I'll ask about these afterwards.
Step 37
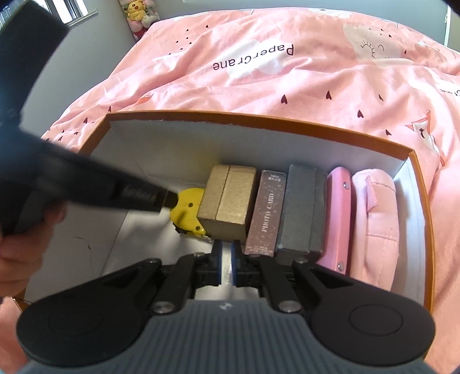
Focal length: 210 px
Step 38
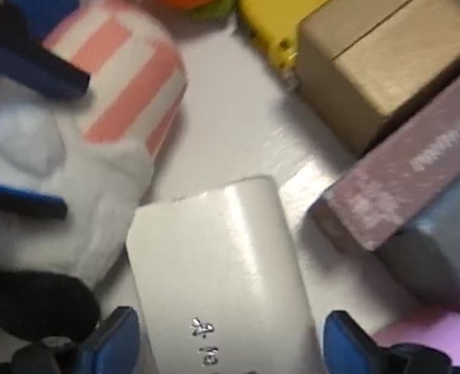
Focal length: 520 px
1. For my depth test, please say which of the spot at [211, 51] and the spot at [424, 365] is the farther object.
The spot at [211, 51]
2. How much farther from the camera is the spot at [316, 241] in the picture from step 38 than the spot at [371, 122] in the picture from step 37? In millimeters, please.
67 mm
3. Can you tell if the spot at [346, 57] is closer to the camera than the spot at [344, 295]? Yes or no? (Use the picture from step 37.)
No
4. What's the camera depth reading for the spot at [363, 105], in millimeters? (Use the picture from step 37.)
145 mm
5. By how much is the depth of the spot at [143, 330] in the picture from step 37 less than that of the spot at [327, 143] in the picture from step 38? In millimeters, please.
169 mm
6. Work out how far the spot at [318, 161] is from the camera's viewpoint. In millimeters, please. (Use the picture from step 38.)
217 mm
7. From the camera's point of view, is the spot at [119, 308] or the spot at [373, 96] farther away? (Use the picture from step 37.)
The spot at [373, 96]
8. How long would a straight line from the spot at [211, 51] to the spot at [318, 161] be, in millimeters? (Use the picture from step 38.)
68 mm
